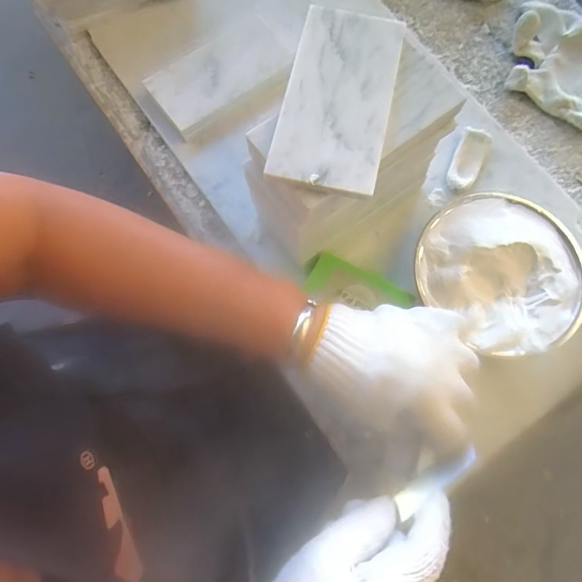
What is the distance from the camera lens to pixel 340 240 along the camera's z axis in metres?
0.42

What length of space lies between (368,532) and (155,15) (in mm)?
541

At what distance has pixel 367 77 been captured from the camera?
0.33m

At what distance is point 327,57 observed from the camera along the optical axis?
1.089 ft

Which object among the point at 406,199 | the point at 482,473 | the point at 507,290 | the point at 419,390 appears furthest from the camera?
the point at 482,473

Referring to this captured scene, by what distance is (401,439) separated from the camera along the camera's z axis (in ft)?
1.06

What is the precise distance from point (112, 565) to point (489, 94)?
1.776 feet

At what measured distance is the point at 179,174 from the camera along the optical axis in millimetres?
473

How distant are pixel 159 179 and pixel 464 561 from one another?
1.19 metres

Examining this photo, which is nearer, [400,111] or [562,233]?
[400,111]

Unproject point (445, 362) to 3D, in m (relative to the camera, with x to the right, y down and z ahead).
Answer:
(0.105, 0.048, 0.306)

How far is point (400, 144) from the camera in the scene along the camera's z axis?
32.5cm

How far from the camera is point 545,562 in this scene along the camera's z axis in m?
1.10

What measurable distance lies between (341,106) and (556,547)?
1255 mm

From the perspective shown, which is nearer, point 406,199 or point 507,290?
point 507,290

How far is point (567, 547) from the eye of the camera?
1.10 metres

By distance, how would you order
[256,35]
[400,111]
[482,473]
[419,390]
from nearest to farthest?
[419,390], [400,111], [256,35], [482,473]

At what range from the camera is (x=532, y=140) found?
1.557 feet

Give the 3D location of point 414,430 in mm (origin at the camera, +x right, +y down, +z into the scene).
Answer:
(85, 95, 311)

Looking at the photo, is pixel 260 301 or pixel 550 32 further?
pixel 550 32

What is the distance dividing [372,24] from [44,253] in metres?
0.29

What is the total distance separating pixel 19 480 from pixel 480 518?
1.24 metres

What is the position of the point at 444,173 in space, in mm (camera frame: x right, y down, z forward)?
(158, -121, 454)
